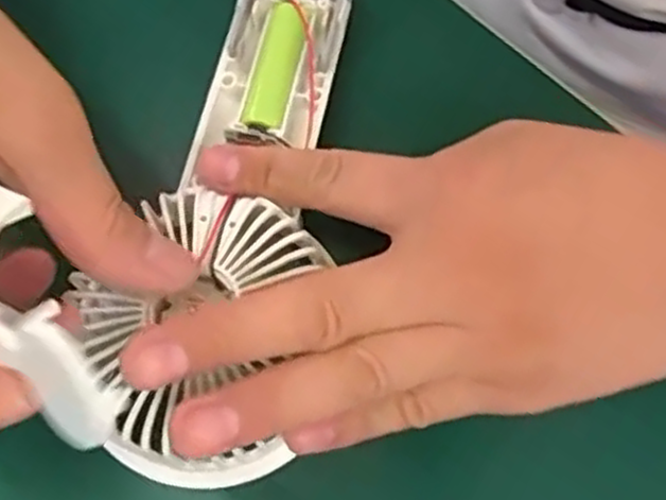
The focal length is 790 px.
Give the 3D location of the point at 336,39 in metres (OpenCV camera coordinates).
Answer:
(0.001, -0.074, 0.273)

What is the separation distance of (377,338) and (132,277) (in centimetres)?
6.6

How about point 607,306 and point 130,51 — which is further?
point 130,51

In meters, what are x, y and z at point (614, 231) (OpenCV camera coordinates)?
(0.077, -0.005, 0.214)

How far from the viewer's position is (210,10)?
1.367 ft

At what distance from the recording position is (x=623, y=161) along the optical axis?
0.225m

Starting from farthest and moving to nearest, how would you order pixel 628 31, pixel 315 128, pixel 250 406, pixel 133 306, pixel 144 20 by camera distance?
pixel 144 20
pixel 628 31
pixel 315 128
pixel 133 306
pixel 250 406

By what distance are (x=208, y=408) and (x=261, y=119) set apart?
0.103 m

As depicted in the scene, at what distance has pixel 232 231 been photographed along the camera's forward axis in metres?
0.233

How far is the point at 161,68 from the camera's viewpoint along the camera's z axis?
420 mm

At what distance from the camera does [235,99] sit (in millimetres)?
277

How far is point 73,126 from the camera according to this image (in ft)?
0.650

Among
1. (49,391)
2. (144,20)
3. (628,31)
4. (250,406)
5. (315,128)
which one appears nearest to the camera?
(49,391)

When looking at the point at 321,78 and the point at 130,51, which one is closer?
the point at 321,78

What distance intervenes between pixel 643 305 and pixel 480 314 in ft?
0.142

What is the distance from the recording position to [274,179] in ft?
0.797

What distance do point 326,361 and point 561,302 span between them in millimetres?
65

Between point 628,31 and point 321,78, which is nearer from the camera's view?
point 321,78

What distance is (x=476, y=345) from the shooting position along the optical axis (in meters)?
0.222

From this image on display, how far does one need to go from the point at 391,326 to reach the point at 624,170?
0.264ft

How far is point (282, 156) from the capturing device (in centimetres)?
24.3

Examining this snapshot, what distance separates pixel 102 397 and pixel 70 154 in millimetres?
82

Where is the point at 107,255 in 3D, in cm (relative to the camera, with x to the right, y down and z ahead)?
(-5.8, 0.1, 20.7)
